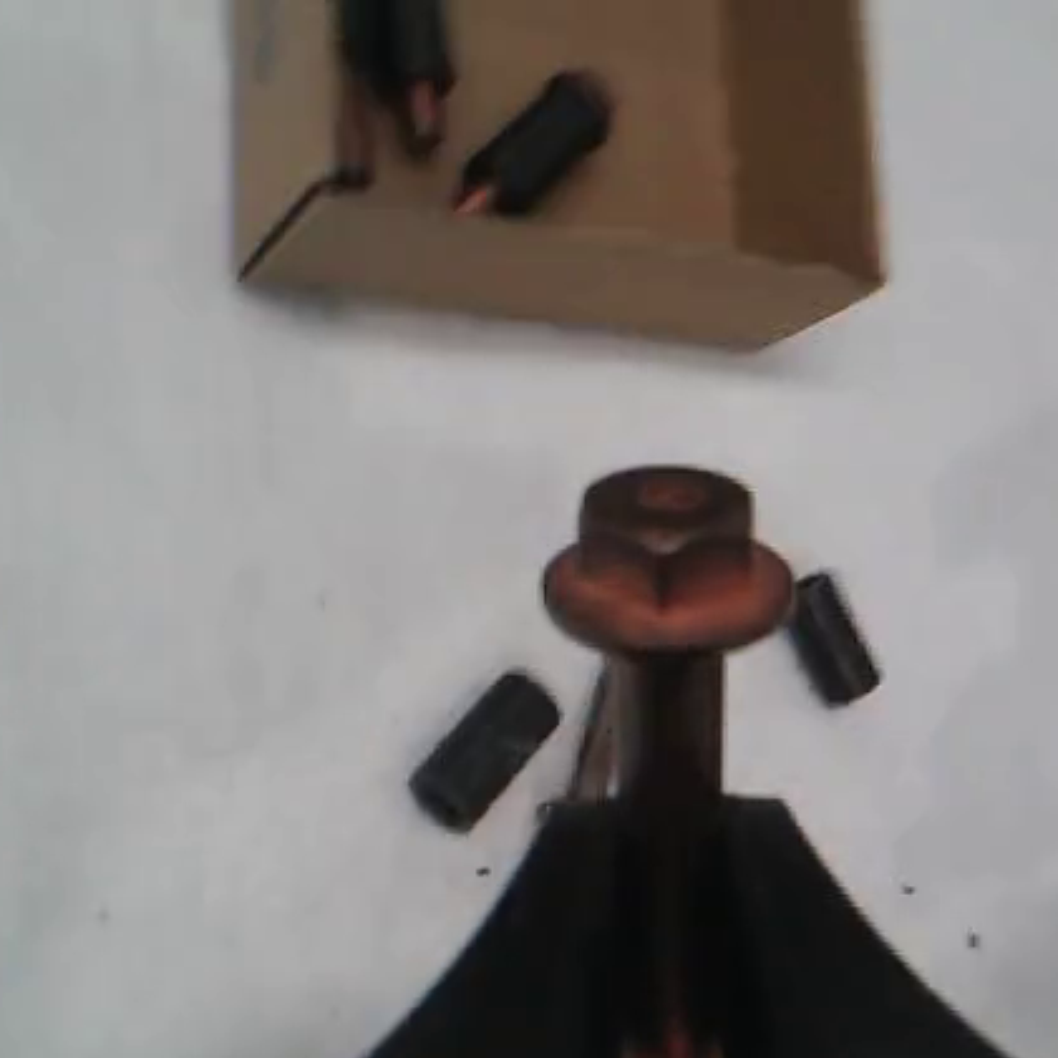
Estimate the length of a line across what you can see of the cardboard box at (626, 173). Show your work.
Real size ≈ 15.5 cm
Endpoints: (235, 173), (875, 173)
Size in the image = 875 − 235 = 640 px
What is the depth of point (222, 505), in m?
0.26
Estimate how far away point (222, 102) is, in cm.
27.6
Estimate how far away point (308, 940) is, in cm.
25.9
